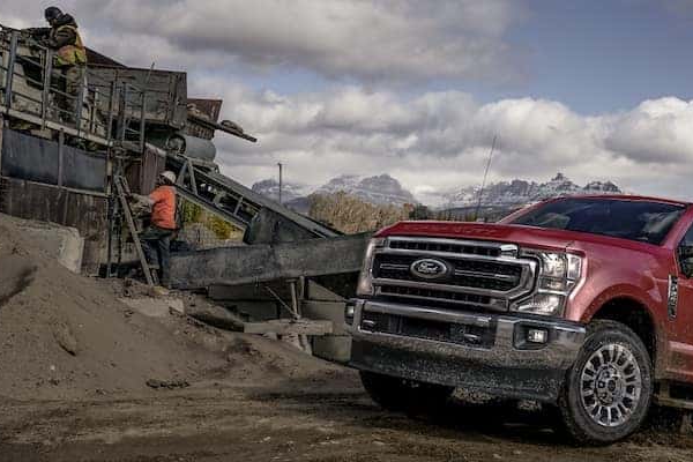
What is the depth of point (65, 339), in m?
10.109
